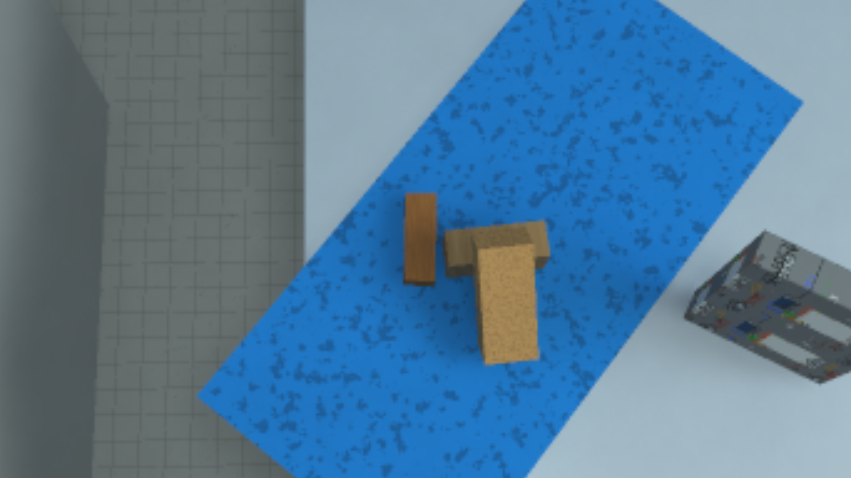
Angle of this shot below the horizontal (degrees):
75 deg
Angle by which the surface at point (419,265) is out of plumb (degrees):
89 deg
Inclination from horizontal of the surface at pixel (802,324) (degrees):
90 deg
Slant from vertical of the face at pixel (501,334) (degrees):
53 deg
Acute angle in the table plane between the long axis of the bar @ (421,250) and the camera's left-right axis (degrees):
89 deg
